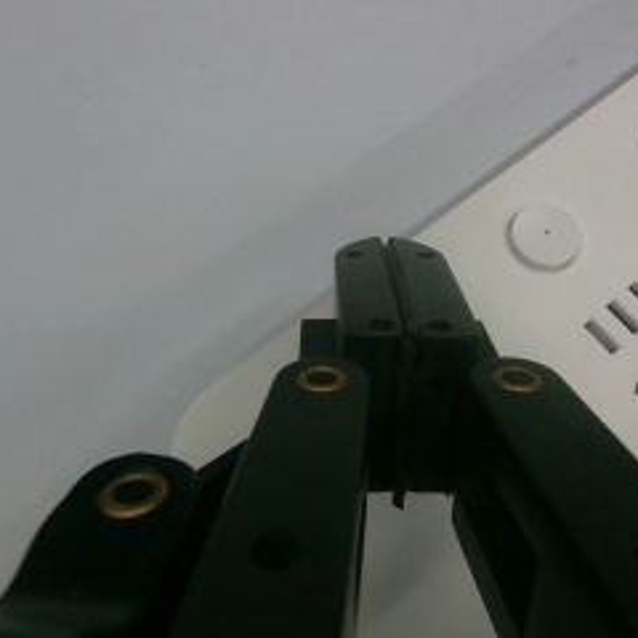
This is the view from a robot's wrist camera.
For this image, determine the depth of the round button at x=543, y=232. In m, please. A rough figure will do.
0.12
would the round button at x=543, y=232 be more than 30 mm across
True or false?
false
